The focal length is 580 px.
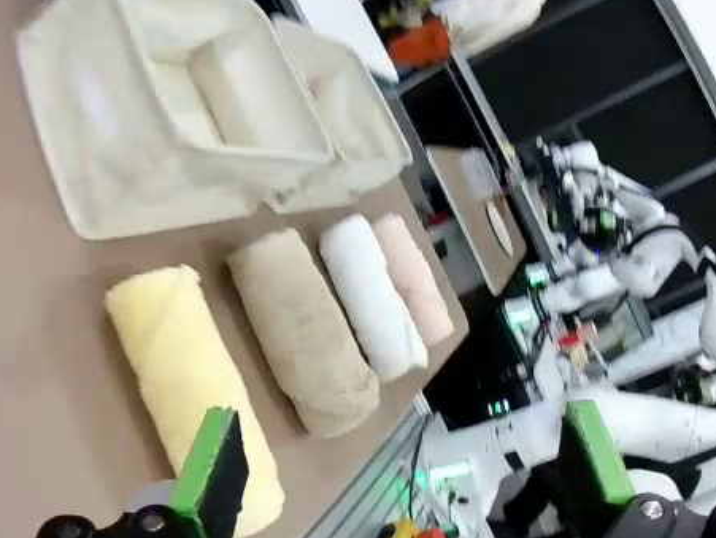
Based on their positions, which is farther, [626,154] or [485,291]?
[626,154]

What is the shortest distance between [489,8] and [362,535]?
2.917 m

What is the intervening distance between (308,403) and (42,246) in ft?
0.952

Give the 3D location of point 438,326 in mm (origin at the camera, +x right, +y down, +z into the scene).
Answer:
(129, 92, 910)

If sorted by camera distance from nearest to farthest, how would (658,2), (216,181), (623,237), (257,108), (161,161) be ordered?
(161,161)
(216,181)
(257,108)
(623,237)
(658,2)

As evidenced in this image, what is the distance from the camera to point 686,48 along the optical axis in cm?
337.2

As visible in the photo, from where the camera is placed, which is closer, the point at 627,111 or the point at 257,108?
the point at 257,108

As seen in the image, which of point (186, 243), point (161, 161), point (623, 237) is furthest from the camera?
point (623, 237)

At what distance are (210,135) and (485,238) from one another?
176.5cm

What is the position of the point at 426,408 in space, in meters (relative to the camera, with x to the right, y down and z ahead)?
(0.146, 0.304, 1.221)

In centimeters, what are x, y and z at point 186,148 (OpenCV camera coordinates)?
(-12.3, -8.6, 39.5)

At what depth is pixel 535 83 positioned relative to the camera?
4002 millimetres

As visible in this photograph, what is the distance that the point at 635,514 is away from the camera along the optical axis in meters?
0.090

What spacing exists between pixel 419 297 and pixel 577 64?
143.10 inches

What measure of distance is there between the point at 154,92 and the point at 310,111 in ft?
0.924

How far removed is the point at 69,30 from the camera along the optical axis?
415mm

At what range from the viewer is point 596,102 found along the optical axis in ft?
12.642

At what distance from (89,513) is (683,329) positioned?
4360mm

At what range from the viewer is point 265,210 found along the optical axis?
2.340 feet

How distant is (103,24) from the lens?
1.295 ft

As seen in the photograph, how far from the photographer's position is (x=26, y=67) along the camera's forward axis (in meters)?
0.433

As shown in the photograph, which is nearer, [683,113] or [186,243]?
[186,243]

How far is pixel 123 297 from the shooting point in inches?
16.04
